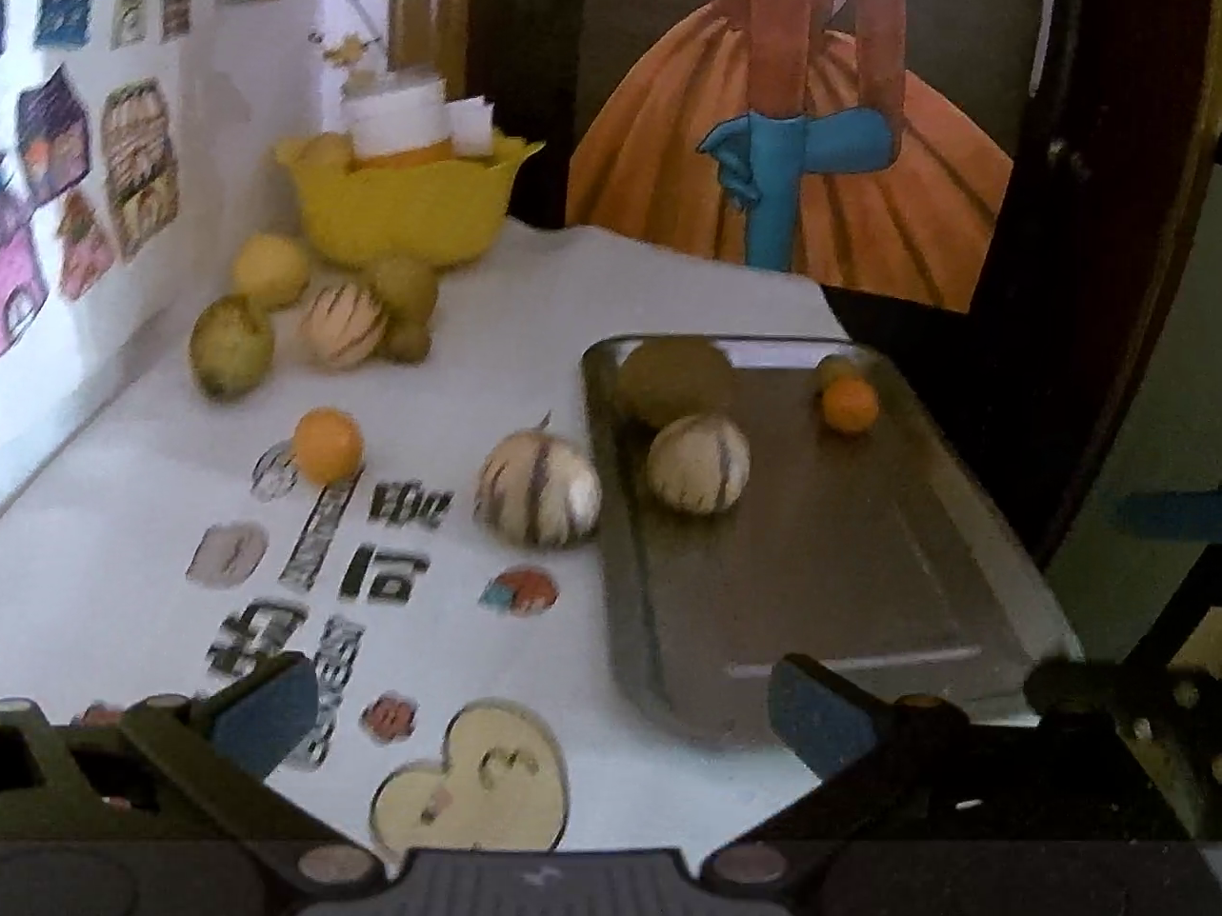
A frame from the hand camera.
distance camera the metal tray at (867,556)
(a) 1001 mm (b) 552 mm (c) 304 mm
c
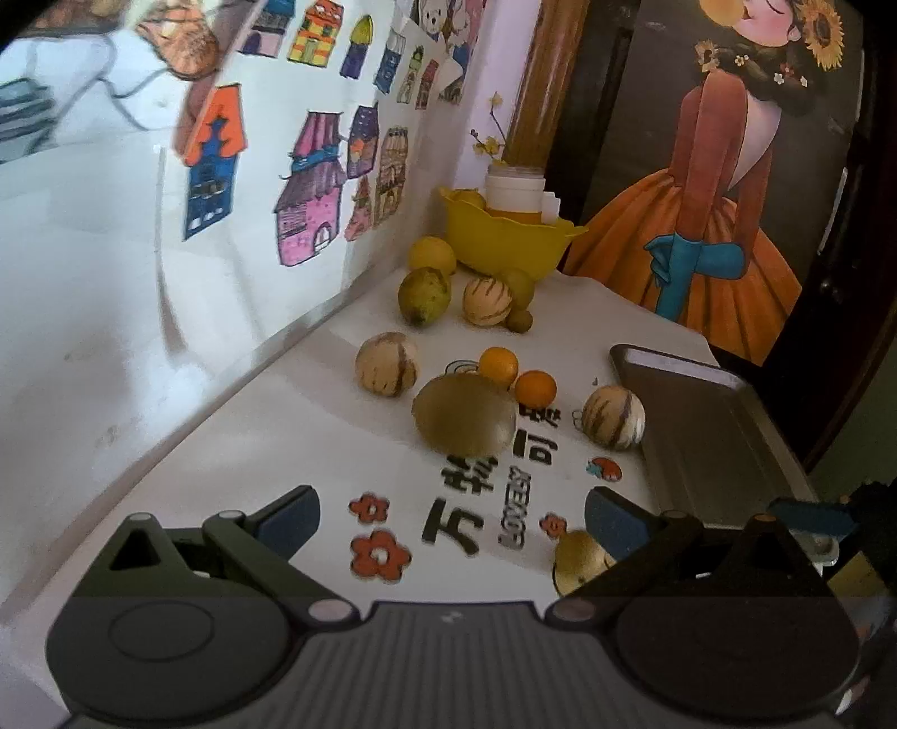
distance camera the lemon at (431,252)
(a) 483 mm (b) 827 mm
a
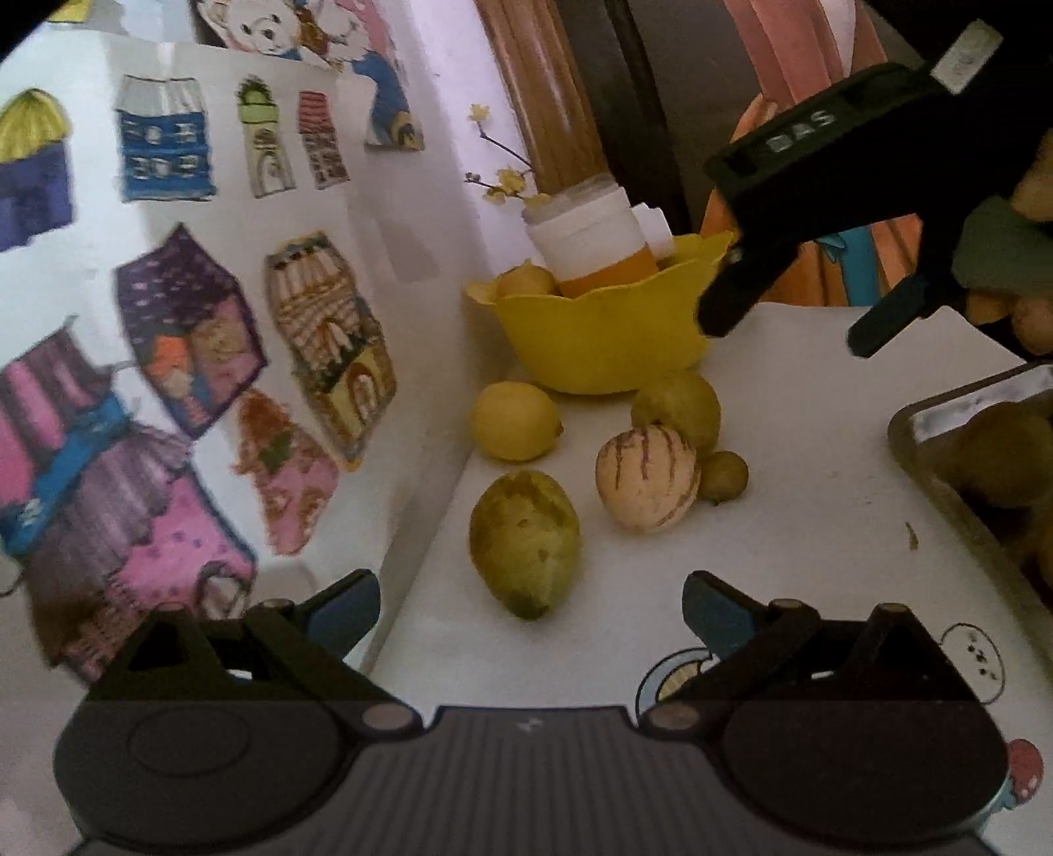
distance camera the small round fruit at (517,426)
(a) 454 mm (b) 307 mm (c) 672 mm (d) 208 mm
b
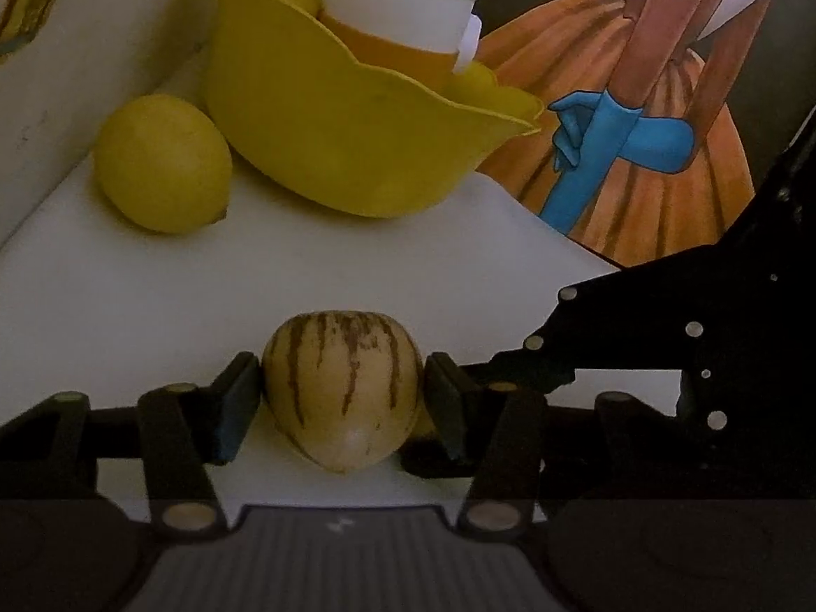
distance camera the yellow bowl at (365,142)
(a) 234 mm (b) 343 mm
a
